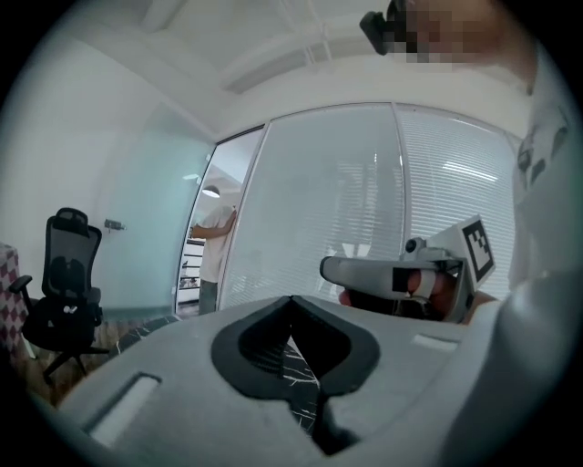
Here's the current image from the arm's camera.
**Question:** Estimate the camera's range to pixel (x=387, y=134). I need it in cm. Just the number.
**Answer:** 68.4

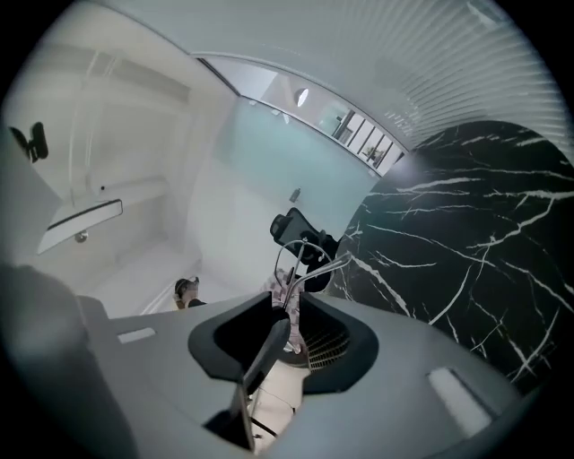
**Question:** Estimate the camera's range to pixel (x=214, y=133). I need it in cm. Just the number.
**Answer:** 157.8

